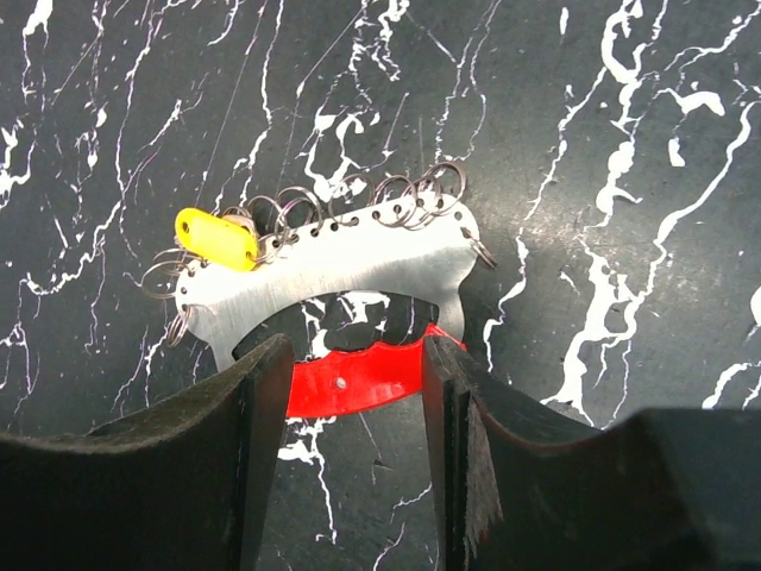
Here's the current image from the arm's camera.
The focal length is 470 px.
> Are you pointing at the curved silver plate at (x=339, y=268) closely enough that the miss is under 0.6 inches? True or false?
false
